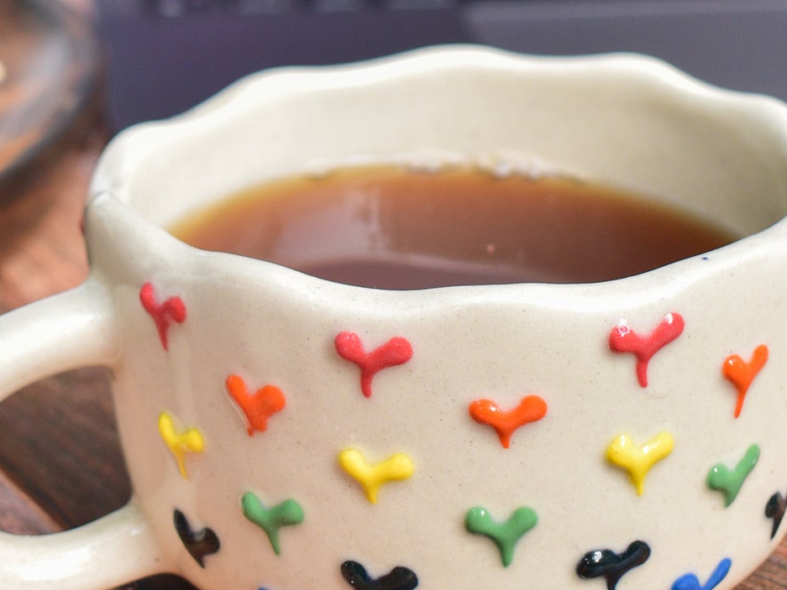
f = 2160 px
how long is the orange heart at (507, 415) actually, not in the image
No need to be exact. Roughly 0.01 metres at its longest.
camera to the black heart at (613, 562) distance pls
No need to be exact. I'd estimate 0.31 metres.
Quick check: how far is the black heart at (613, 562) from the red heart at (374, 357)? No need to be exact. Best guess: 0.05 metres.
